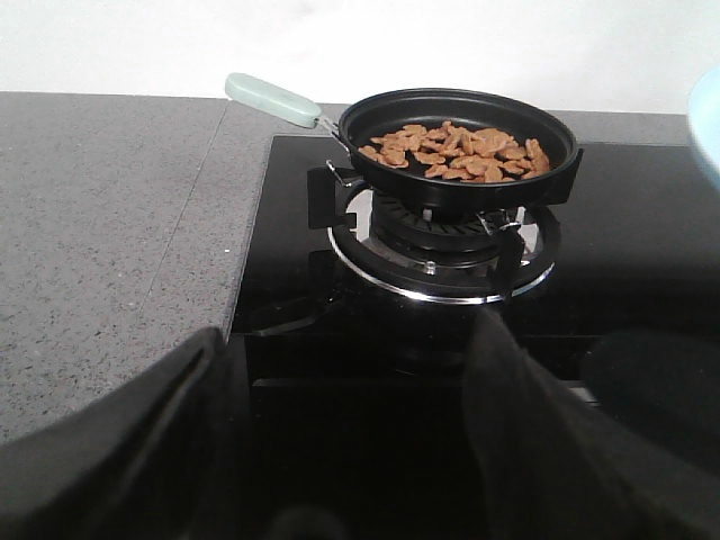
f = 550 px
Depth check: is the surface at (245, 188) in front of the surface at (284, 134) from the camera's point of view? yep
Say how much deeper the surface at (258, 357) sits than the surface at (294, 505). I'd say 0.071 meters.
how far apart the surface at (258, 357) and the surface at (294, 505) The distance is about 0.094 meters.
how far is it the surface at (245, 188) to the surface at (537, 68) I get 0.377 meters.
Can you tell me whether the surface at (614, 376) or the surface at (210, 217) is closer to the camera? The surface at (614, 376) is closer.
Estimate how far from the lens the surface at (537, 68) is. That's 0.644 meters.
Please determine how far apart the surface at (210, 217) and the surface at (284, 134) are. Roughly 0.166 meters.
